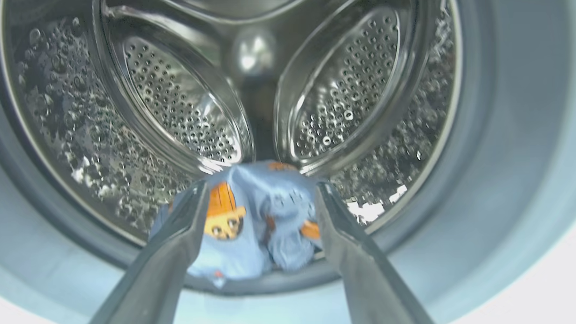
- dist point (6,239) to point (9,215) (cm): 1.8
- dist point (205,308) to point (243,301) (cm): 3.3
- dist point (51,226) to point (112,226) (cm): 5.6
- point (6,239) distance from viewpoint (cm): 16.5
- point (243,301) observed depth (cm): 22.4
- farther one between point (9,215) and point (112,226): point (112,226)
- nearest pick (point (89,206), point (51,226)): point (51,226)
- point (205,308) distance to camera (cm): 22.2
